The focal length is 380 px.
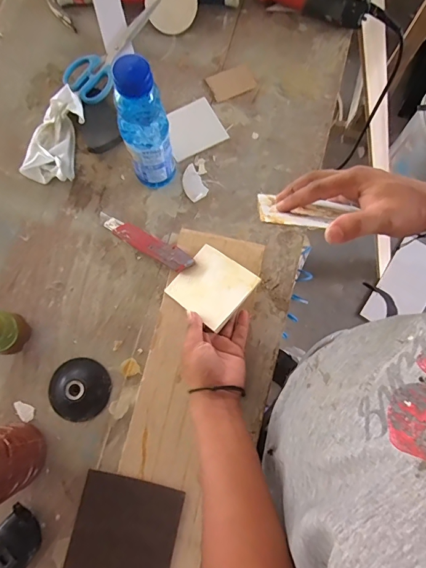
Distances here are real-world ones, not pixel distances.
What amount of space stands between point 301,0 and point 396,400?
0.665 m

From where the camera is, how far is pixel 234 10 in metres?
0.661

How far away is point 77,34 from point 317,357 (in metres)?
0.657

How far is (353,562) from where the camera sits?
0.628ft

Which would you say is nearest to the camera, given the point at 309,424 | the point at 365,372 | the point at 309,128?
the point at 365,372

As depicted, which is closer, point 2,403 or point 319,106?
point 2,403

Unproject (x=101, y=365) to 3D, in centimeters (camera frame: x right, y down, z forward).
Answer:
(-15.8, 11.6, 53.9)

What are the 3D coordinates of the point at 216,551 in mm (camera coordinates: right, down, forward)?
(3, 233, 332)

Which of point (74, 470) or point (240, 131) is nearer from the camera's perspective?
point (74, 470)

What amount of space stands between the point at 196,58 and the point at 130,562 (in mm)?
754

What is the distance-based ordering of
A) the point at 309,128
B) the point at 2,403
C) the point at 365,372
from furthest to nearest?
the point at 309,128 → the point at 2,403 → the point at 365,372

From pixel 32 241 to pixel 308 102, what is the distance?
19.30 inches

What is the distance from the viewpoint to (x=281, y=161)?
0.605 metres

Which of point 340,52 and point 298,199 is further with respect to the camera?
point 340,52

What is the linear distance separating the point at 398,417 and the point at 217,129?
50.3cm

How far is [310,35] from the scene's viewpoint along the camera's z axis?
2.167 ft

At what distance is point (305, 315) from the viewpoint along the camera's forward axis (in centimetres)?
132.2

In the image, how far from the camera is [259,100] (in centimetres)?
63.2

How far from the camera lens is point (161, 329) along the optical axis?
1.763 feet

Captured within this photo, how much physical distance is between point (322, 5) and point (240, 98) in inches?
7.92

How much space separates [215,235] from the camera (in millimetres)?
570

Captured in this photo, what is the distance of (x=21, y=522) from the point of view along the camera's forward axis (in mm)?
472

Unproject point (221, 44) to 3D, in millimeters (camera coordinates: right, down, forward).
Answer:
(15, -410, 652)
